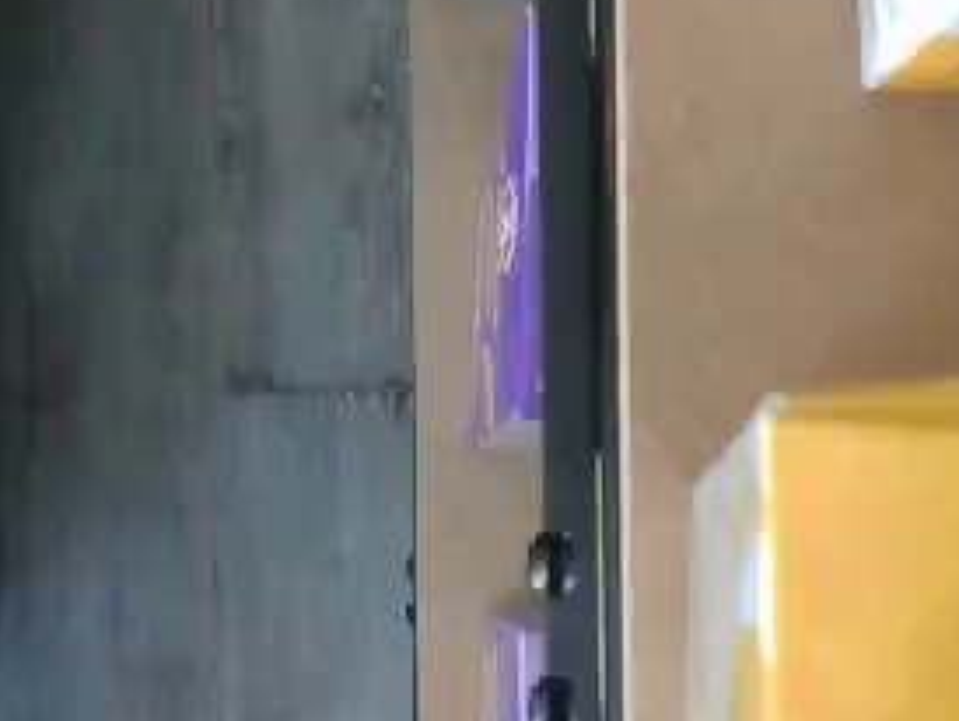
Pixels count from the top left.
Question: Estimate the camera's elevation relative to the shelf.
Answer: about 250 millimeters

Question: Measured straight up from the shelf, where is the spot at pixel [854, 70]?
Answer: about 0 millimeters

